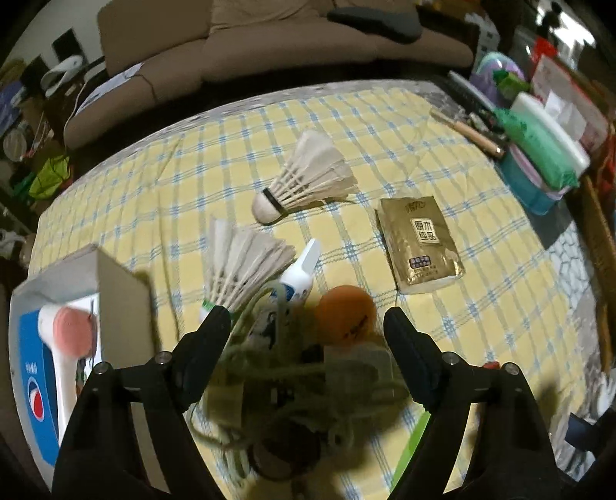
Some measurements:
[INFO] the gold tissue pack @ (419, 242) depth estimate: 15.5cm.
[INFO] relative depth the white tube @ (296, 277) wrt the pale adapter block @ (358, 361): 3.2cm.
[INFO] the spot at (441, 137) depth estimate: 24.9cm.
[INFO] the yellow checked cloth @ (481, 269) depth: 17.0cm.
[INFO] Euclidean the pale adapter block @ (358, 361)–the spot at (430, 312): 7.4cm.
